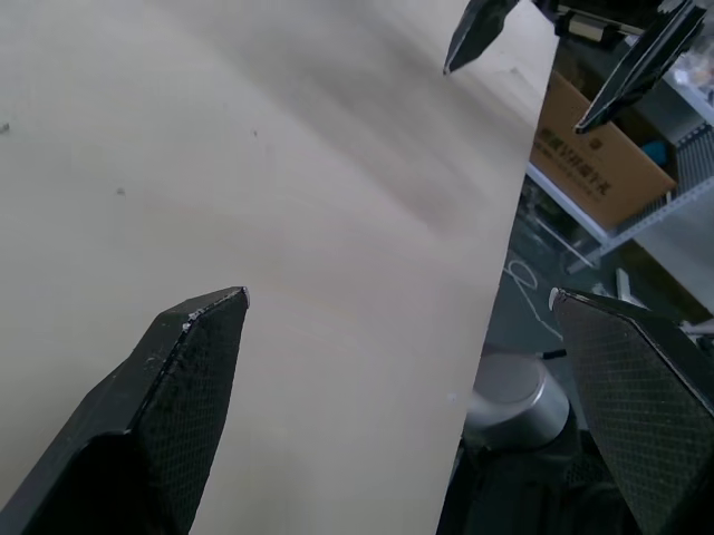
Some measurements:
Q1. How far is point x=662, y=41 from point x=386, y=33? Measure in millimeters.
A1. Close to 159 millimetres.

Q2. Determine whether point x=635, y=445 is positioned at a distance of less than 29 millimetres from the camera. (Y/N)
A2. N.

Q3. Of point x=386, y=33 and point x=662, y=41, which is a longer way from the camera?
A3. It's point x=386, y=33.

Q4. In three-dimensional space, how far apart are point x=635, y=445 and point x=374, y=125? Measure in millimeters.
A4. Around 189 millimetres.

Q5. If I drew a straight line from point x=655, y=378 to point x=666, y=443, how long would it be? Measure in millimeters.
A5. Somewhere around 9 millimetres.

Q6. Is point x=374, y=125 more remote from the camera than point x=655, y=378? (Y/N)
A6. Y.

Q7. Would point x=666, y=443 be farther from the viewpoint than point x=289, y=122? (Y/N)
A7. N.

